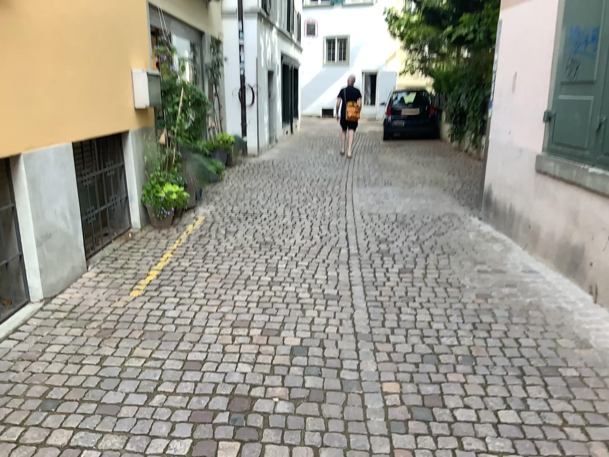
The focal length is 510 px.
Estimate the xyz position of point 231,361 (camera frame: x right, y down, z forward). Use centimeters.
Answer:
(-37, 71, 271)

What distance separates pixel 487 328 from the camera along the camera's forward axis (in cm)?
309

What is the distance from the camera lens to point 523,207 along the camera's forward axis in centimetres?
463

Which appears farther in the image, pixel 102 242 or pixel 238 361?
pixel 102 242

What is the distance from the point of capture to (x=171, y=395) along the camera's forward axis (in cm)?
241

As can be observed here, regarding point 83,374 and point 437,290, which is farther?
point 437,290

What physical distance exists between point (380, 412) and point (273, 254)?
231 centimetres

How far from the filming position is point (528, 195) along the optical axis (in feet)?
14.8

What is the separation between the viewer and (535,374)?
2602 millimetres

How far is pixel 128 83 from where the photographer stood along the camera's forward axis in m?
4.82

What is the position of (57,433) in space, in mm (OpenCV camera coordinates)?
(-1011, 853, 2113)

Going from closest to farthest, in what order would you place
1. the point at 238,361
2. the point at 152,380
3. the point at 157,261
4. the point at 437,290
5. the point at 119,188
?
the point at 152,380
the point at 238,361
the point at 437,290
the point at 157,261
the point at 119,188

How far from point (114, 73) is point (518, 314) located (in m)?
3.78

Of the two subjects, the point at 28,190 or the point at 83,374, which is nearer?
the point at 83,374

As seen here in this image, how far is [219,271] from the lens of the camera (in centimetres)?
403

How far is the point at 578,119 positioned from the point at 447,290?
1.56 metres

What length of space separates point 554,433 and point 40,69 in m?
3.51

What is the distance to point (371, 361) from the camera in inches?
108

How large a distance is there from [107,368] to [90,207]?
6.17ft

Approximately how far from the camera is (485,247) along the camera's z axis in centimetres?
464

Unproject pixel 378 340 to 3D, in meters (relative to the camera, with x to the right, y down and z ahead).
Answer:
(0.46, 0.65, 2.97)

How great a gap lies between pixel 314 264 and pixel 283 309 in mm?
949

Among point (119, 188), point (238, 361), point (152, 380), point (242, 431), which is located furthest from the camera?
point (119, 188)
